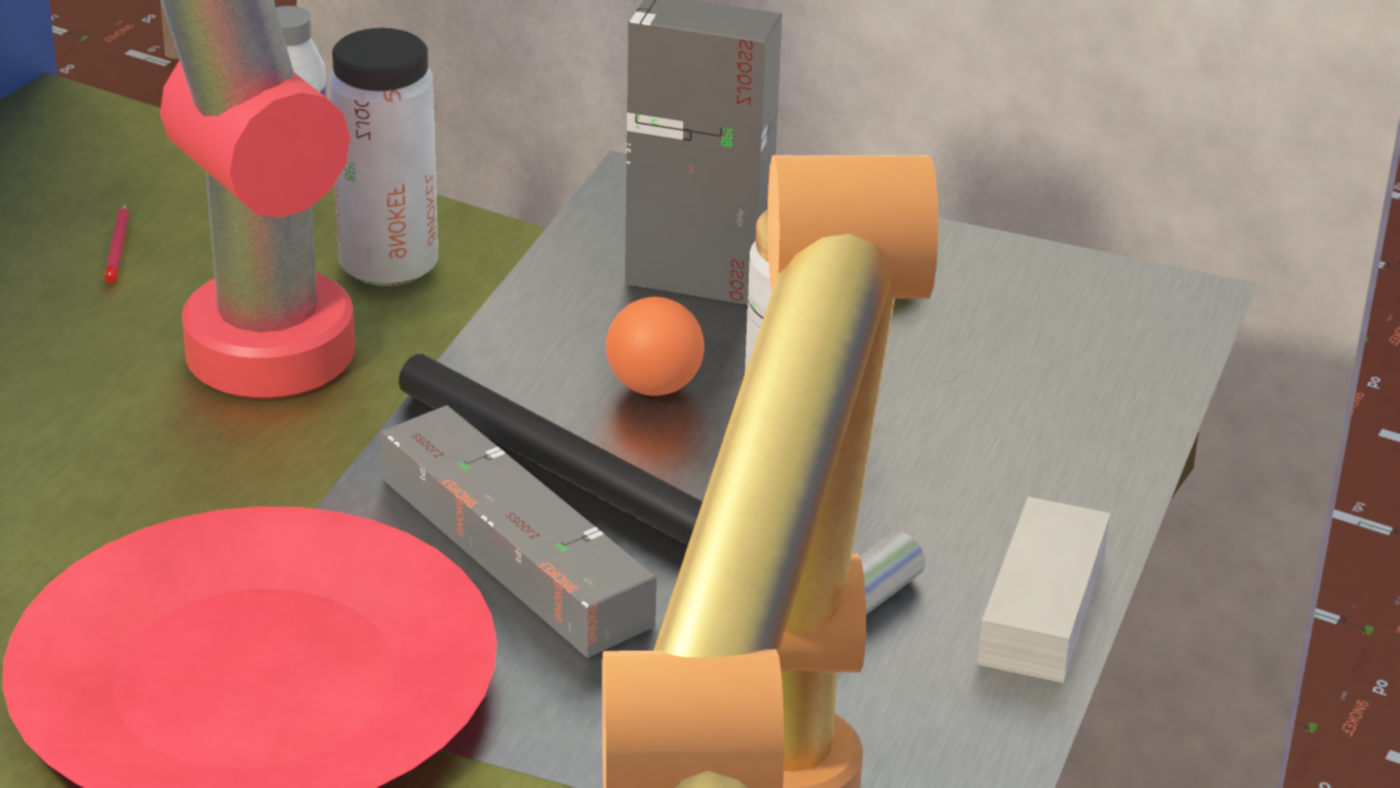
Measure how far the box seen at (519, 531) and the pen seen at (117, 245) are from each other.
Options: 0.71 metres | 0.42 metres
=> 0.42 metres
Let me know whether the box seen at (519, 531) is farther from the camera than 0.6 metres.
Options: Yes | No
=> Yes
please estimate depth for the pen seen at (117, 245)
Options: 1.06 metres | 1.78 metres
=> 1.78 metres
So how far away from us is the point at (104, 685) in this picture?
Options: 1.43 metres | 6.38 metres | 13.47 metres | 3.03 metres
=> 1.43 metres
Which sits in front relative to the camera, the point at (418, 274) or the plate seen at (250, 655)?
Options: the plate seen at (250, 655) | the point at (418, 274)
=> the plate seen at (250, 655)
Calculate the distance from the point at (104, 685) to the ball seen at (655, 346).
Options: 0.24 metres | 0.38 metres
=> 0.38 metres
